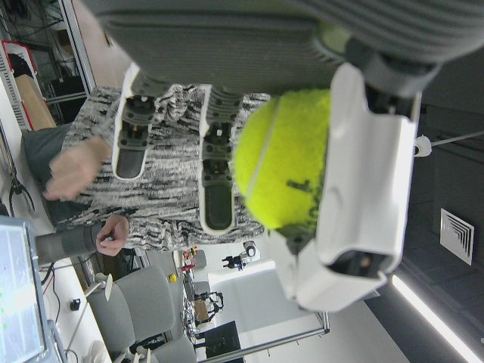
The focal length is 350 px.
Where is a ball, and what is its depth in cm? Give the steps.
Position in the image: (284, 159)
Edge pixels: (272, 229), (286, 93)
Span in the image = sqrt((286 - 272)^2 + (229 - 93)^2) = 137 px
Actual span ≈ 4.2 cm
Distance = focal length * actual span / span in the image = 350 * 4.2 / 137 = 10.7 cm
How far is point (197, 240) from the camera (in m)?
1.16
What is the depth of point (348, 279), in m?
0.08
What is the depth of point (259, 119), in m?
0.11
